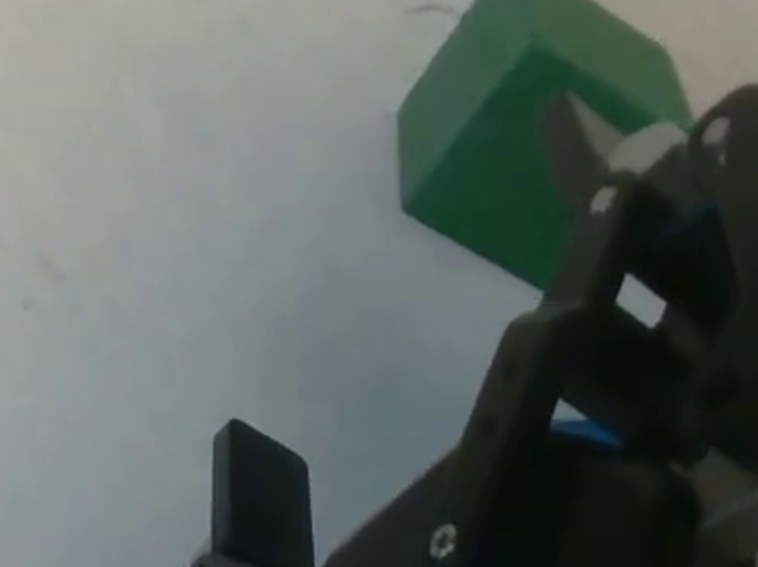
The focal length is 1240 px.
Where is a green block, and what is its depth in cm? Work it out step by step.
Position in the image: (512, 120)
Endpoints: (455, 241), (613, 16)
Size in pixels = sqrt((613 - 455)^2 + (241 - 16)^2) = 275 px
Real size: about 6.6 cm
Distance from the camera = focal length * real size / size in pixels = 1240 * 6.6 / 275 = 29.8 cm
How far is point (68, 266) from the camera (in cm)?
37.2
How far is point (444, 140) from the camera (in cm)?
28.6
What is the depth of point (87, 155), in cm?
34.7
